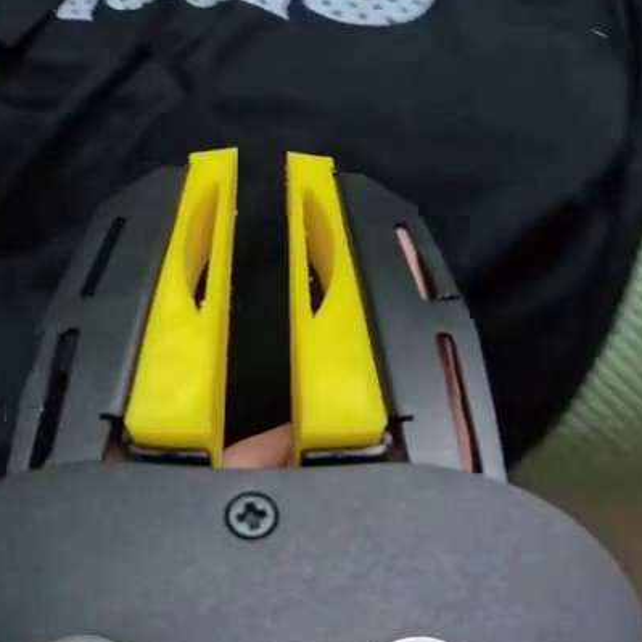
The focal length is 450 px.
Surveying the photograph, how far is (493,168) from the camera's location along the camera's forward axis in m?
0.220

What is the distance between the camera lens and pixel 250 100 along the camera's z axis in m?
0.236

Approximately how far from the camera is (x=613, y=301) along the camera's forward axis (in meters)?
0.211

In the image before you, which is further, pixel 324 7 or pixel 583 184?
pixel 324 7

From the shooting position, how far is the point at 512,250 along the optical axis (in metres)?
0.215

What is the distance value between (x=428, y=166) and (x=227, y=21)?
161 mm

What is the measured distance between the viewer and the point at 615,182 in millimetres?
204

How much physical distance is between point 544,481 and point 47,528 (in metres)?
0.298

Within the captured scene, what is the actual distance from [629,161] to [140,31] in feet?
1.044

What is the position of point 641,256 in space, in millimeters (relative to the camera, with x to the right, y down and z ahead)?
(178, -22, 218)

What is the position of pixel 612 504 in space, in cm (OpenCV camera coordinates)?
(19.8, 14.0, 27.7)

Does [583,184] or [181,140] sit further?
[181,140]

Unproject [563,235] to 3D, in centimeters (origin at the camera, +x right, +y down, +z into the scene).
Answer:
(12.5, -3.6, 21.3)

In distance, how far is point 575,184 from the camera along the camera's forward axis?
0.686ft

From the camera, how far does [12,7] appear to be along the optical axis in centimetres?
25.0

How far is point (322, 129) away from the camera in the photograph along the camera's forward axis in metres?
0.231

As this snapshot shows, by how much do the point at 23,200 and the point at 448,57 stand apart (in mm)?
293

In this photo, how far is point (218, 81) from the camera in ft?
0.782

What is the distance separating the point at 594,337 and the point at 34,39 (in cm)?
43.0

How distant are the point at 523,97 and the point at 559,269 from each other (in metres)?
0.100

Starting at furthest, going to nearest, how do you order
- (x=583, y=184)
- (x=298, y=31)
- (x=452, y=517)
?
(x=298, y=31) > (x=583, y=184) > (x=452, y=517)

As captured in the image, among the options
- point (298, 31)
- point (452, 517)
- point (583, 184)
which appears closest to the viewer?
point (452, 517)
